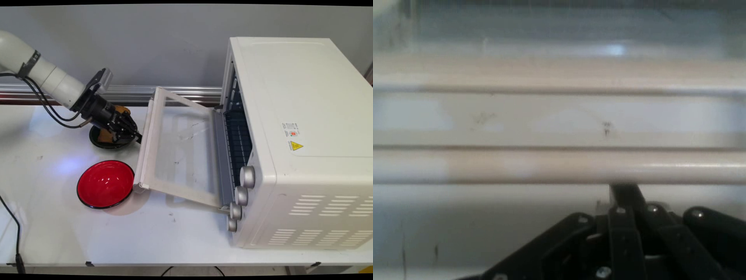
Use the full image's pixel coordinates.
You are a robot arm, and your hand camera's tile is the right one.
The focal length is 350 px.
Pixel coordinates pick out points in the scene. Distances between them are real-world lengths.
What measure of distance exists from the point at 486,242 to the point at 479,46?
0.199m

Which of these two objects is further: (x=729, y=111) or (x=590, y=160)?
(x=729, y=111)

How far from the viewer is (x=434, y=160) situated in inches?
5.86

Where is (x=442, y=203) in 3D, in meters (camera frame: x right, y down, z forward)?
(-0.094, 0.051, 0.283)

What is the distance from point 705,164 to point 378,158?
0.457 feet

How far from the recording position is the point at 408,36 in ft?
1.177

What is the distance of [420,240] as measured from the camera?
26.9 cm

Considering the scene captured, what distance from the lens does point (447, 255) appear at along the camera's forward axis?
0.265m

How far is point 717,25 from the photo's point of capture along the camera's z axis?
395 mm

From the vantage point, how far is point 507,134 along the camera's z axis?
1.043ft

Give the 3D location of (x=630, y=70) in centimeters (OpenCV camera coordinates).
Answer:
(3.1, -3.0, 15.4)

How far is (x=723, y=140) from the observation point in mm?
326

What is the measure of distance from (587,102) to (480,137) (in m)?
0.105

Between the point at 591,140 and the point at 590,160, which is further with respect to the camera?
the point at 591,140

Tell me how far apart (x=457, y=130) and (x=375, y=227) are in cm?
10.1

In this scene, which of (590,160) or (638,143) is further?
(638,143)

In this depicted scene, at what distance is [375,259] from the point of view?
0.260 m
